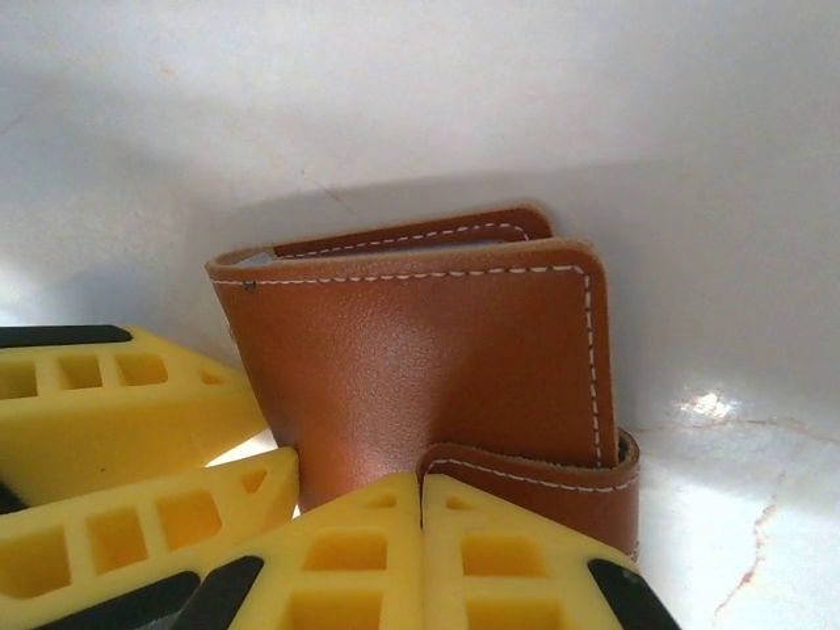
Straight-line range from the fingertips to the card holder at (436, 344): 3.0 centimeters.
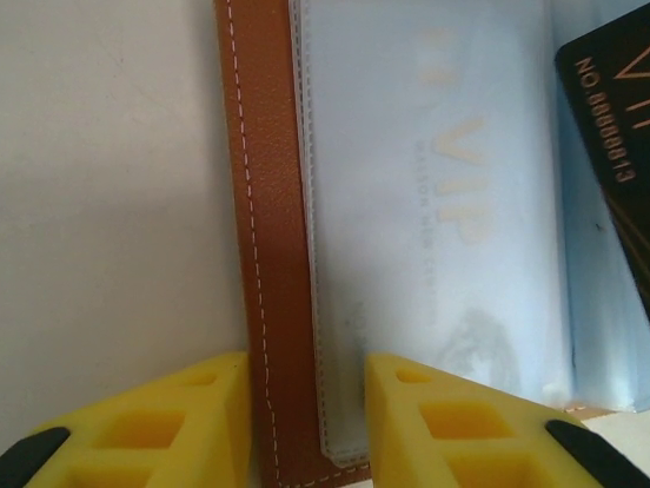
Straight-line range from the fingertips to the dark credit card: 8.9 centimeters.
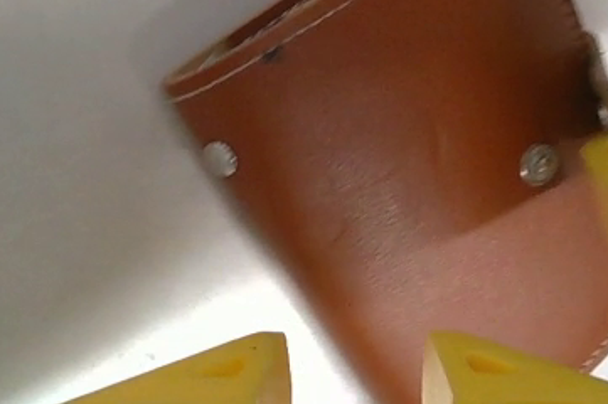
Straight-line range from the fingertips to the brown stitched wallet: 4.5 centimeters.
